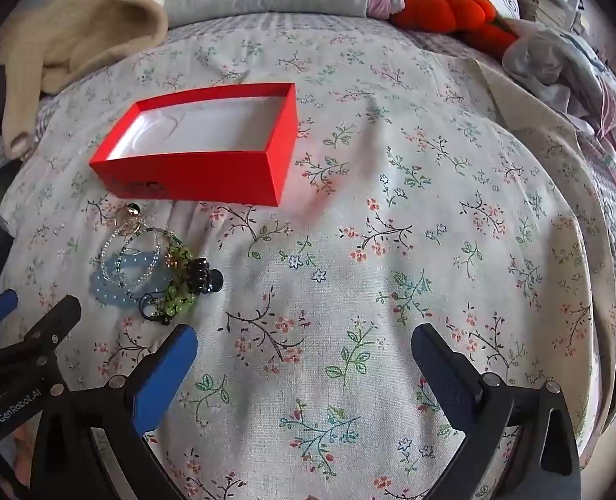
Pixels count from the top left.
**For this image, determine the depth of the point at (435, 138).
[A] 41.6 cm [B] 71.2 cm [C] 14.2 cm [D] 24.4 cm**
[D]

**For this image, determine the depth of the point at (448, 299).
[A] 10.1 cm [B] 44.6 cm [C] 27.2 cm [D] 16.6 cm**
[D]

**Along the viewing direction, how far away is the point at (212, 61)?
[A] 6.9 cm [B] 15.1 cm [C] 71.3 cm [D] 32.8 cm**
[D]

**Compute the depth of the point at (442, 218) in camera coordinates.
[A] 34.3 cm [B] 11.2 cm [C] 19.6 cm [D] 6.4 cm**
[C]

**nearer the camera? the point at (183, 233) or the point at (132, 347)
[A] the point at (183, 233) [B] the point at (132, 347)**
[B]

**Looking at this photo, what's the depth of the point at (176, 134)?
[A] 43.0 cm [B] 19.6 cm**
[B]

